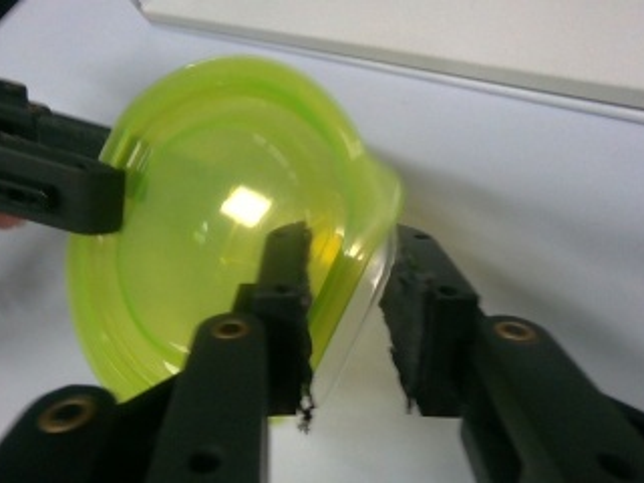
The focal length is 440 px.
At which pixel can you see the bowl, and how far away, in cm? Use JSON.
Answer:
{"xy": [210, 232], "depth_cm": 13.6}

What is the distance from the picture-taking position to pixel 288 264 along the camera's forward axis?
0.088m

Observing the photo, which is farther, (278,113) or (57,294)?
(57,294)

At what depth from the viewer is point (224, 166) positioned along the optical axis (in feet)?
0.449

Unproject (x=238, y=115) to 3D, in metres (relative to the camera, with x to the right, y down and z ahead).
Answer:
(-0.027, -0.040, 0.137)

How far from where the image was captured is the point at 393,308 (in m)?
0.098

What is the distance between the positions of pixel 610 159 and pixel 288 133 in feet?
0.378

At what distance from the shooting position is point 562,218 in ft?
0.508

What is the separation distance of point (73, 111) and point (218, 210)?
232 mm

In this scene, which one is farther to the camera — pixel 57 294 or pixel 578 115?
pixel 57 294

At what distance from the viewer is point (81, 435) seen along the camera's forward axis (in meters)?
0.052

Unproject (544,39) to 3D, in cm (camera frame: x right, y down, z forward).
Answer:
(8.6, -7.9, 17.3)

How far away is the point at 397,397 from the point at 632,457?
104 millimetres

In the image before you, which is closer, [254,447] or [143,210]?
[254,447]

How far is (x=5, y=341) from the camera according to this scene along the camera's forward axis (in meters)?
0.226

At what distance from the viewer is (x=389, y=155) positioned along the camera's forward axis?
191 mm

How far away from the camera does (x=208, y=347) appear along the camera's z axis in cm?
6.6

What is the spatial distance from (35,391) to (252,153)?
0.168 metres
